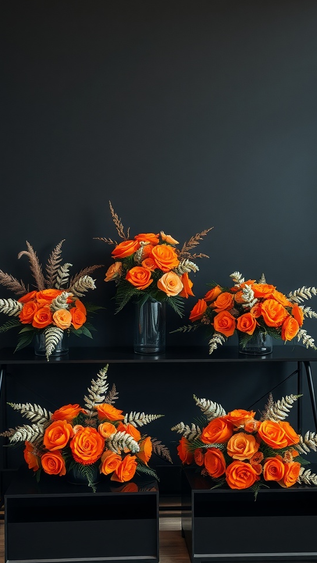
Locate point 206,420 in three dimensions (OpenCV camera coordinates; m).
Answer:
(0.19, 0.55, 2.14)

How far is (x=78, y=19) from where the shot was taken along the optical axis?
2.42 metres

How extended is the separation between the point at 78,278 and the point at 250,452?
1.02 metres

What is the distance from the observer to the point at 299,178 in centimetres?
250

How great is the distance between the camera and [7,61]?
2421 millimetres

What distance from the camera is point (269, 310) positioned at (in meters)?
2.10

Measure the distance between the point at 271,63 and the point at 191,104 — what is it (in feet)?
1.37

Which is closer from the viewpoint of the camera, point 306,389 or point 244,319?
point 244,319

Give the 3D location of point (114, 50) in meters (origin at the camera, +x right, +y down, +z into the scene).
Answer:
(-0.20, -1.04, 2.44)

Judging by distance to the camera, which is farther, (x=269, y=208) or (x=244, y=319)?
(x=269, y=208)

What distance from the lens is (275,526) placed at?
1.92 metres

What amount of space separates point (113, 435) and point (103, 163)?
1.22 m

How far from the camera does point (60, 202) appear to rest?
245 centimetres

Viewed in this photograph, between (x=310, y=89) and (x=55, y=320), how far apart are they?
1.56 meters

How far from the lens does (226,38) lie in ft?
8.07

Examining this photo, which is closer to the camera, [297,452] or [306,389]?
[297,452]

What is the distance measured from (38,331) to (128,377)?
1.75ft

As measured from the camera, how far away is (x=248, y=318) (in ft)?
6.92

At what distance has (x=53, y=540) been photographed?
1.87 meters

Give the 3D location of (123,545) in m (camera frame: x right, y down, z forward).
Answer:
(-0.12, 0.92, 1.90)

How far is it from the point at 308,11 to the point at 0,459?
248 cm
